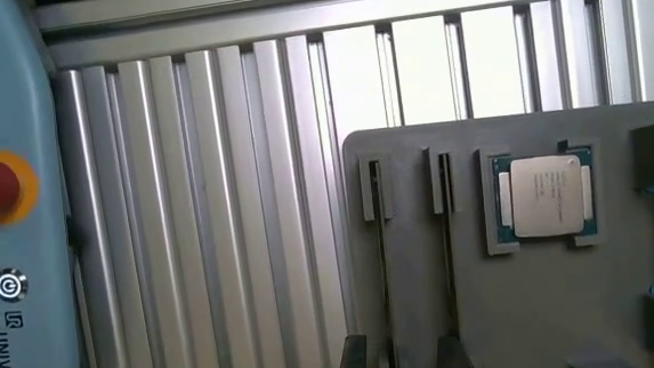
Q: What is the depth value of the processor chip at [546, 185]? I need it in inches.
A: The camera is 9.4 in from the processor chip at [546, 185].
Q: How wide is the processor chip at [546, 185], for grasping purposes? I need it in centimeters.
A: Somewhere near 3.8 cm.
